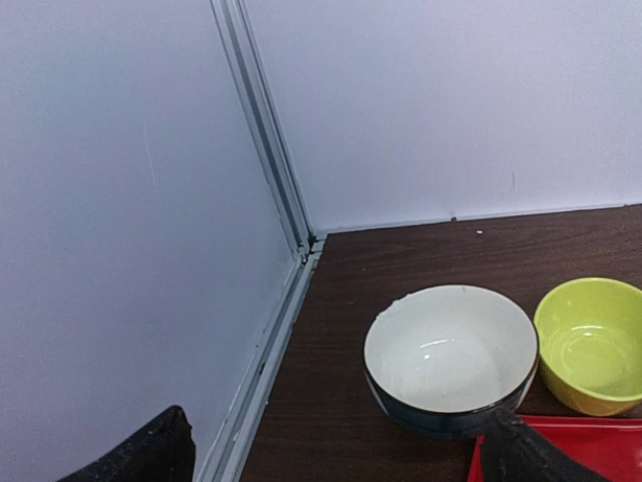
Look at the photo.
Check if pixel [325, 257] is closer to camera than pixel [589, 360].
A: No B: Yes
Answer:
A: No
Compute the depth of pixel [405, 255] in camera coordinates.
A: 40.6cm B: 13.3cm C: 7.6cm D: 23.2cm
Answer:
A: 40.6cm
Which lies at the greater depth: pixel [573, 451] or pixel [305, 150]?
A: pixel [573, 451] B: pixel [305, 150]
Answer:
B: pixel [305, 150]
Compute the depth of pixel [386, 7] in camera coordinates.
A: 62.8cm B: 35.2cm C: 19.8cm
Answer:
B: 35.2cm
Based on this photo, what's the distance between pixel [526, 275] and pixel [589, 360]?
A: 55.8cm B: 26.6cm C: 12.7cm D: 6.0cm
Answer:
C: 12.7cm
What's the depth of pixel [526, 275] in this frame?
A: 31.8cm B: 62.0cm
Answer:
A: 31.8cm
